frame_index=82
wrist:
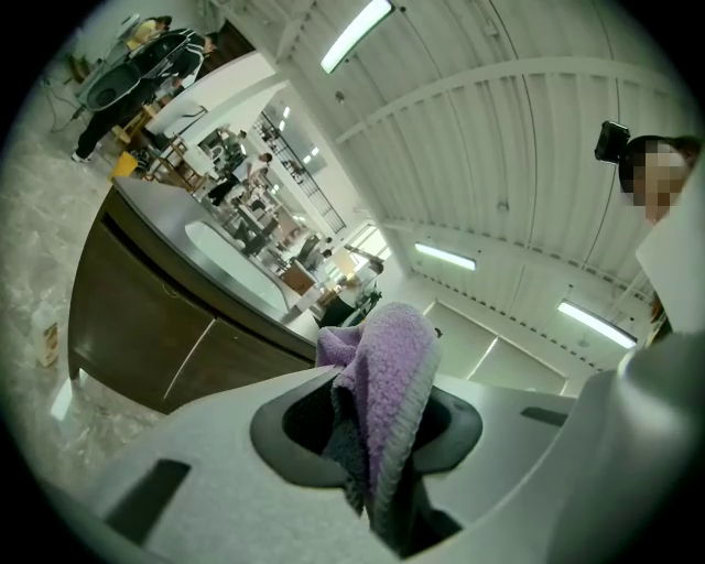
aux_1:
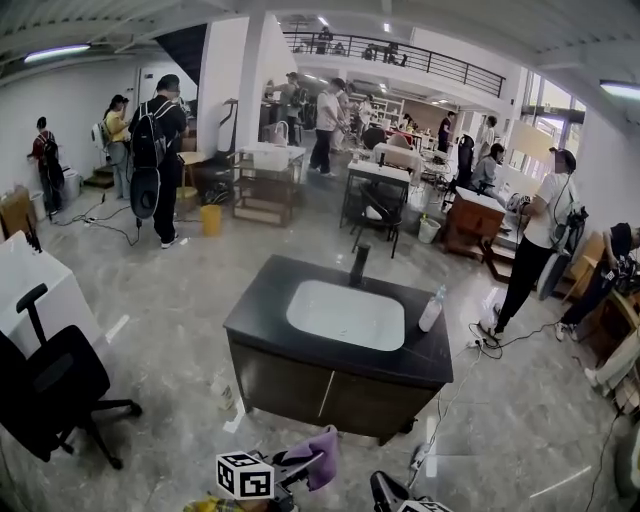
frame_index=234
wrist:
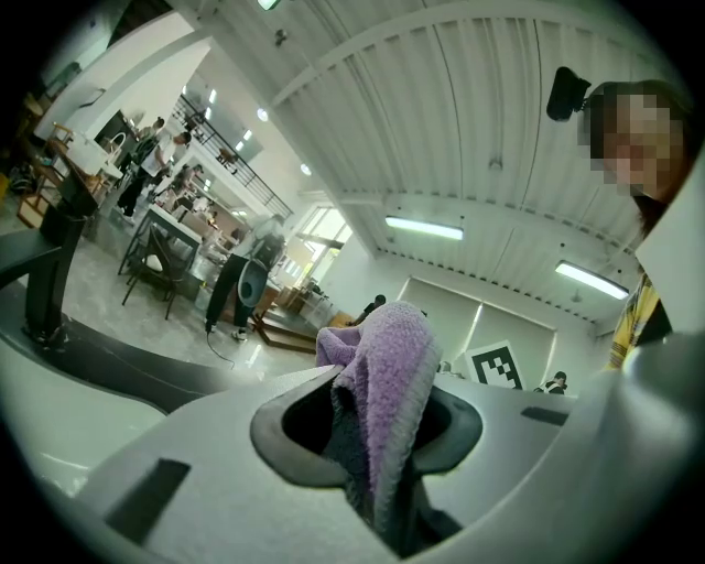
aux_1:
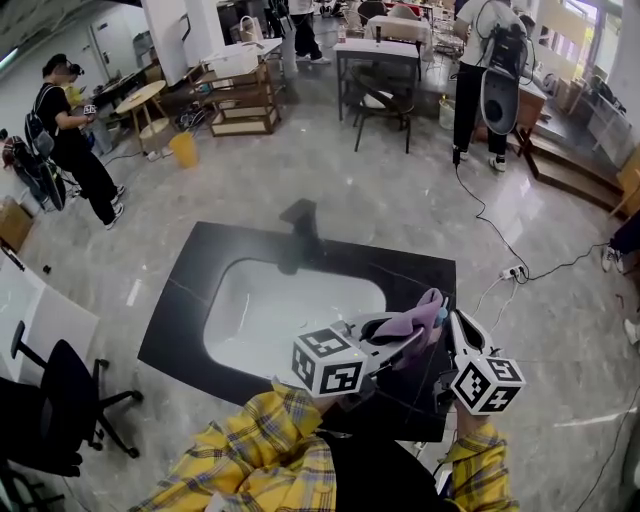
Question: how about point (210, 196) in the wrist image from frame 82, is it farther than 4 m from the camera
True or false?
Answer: false

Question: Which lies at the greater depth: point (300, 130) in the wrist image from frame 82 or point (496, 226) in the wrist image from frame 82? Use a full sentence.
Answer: Of point (300, 130) in the wrist image from frame 82 and point (496, 226) in the wrist image from frame 82, the one farther from the camera is point (300, 130) in the wrist image from frame 82.

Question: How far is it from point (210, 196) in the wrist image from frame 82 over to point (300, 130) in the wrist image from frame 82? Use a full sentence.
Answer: The straight-line distance between point (210, 196) in the wrist image from frame 82 and point (300, 130) in the wrist image from frame 82 is 4.11 m.

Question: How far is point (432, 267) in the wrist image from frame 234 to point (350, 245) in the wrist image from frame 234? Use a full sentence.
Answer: A string stretched from point (432, 267) in the wrist image from frame 234 to point (350, 245) in the wrist image from frame 234 would measure 2.44 m.

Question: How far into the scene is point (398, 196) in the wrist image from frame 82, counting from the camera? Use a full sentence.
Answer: The z-distance from the camera to point (398, 196) in the wrist image from frame 82 is 2.87 m.

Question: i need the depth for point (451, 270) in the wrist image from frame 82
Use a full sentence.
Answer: Looking through the camera, point (451, 270) in the wrist image from frame 82 is about 3.36 m away.

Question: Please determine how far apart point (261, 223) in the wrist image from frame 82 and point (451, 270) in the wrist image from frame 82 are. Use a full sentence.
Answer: Point (261, 223) in the wrist image from frame 82 and point (451, 270) in the wrist image from frame 82 are 3.81 m apart.

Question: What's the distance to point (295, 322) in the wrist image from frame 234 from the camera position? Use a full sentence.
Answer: As far as I can tell, point (295, 322) in the wrist image from frame 234 is 3.38 m from the camera.

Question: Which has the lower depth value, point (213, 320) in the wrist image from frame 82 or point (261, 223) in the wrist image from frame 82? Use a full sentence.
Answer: Point (213, 320) in the wrist image from frame 82 and point (261, 223) in the wrist image from frame 82 differ in depth, and the closer of them is point (213, 320) in the wrist image from frame 82.

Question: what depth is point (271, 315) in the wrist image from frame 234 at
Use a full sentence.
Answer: As far as I can tell, point (271, 315) in the wrist image from frame 234 is 2.82 m from the camera.

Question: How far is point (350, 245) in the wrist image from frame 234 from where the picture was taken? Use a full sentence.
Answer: Relative to the camera, point (350, 245) in the wrist image from frame 234 sits at a depth of 4.95 m.

